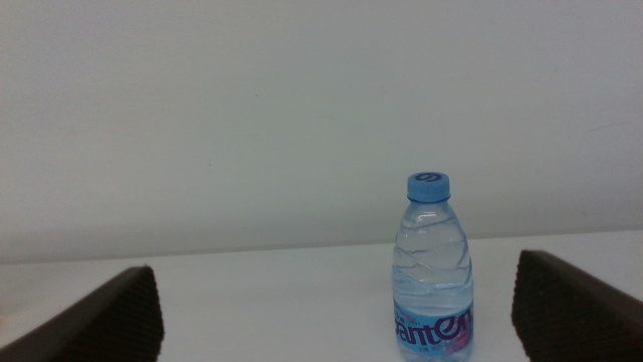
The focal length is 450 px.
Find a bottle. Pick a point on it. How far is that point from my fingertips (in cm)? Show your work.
Where the fingertips would meet: pixel (342, 305), depth ≈ 11.9 cm
Bottle: pixel (432, 259), depth ≈ 34.1 cm
Ahead = object depth - fingertip depth = 34.1 - 11.9 = 22.2 cm
Right of the fingertips ≈ 8.1 cm
Down from the fingertips ≈ 2.5 cm
Total distance = √(ahead² + right² + down²) = √(22.2² + 8.1² + 2.5²) = 23.8 cm
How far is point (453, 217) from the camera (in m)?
0.348
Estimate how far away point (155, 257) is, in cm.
62.2
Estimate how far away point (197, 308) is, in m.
0.500
